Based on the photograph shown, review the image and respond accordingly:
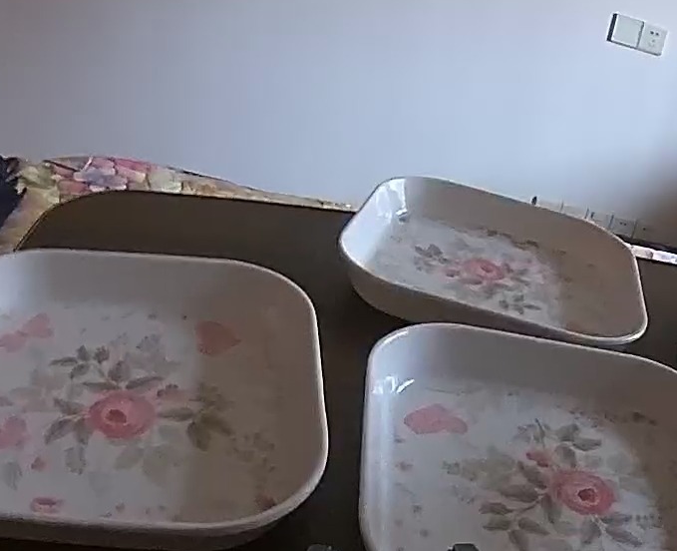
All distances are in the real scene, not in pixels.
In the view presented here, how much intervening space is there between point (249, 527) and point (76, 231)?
22.1cm

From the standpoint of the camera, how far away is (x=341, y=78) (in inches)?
75.40

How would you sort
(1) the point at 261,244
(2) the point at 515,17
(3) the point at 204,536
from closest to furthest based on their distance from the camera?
(3) the point at 204,536 < (1) the point at 261,244 < (2) the point at 515,17

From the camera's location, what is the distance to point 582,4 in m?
1.798

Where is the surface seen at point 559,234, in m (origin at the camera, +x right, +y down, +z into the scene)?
(0.123, -0.025, 0.404)

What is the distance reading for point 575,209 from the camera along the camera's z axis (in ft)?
6.688

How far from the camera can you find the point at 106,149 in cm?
199.9

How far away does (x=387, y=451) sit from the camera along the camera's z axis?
229 millimetres

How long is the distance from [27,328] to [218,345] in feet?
0.248

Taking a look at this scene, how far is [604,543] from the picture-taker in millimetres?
208

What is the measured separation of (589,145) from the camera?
1962 mm

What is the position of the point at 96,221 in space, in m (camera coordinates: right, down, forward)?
(-0.124, -0.030, 0.367)

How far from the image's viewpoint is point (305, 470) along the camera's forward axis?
0.208 m

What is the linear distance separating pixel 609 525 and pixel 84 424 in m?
0.173

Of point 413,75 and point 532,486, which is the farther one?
point 413,75

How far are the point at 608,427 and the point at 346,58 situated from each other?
1.749 m

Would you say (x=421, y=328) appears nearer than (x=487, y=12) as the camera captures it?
Yes
